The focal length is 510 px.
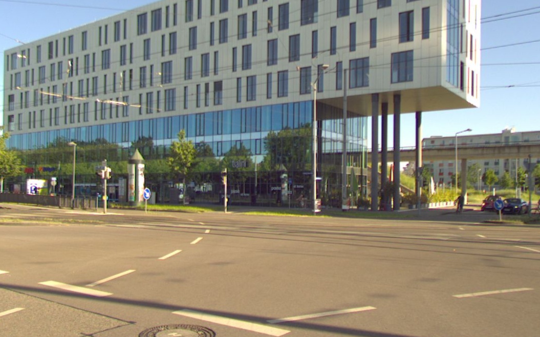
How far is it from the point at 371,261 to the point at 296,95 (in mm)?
43435

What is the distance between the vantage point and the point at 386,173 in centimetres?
5332

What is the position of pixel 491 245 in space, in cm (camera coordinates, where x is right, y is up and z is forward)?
(585, -201, 1423)

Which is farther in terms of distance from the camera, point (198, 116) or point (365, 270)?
point (198, 116)

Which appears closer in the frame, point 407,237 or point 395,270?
point 395,270

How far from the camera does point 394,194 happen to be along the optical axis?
48.7 meters

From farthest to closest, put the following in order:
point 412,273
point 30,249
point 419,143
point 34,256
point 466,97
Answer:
1. point 419,143
2. point 466,97
3. point 30,249
4. point 34,256
5. point 412,273

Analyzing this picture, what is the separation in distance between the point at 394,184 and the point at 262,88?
17.2 m

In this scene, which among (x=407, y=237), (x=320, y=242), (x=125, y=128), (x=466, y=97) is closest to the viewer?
(x=320, y=242)

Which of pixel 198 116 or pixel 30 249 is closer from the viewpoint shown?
pixel 30 249

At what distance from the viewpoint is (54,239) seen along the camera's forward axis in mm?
14561

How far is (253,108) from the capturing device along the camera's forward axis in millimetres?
56037

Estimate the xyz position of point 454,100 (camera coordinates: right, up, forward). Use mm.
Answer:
(17848, 6424, 52131)

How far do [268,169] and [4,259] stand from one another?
44724 mm

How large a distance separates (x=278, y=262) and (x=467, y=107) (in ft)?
166

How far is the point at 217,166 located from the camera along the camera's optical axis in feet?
192

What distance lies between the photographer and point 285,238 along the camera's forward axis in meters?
15.2

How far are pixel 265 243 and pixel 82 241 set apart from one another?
5.12m

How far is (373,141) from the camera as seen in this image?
48.7 meters

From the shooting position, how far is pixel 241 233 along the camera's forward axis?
16.5 meters

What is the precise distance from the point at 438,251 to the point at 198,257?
5.85 metres

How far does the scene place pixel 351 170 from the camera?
169 feet

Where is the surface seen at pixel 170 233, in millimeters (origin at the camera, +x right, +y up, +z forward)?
(-3267, -2070, 16394)
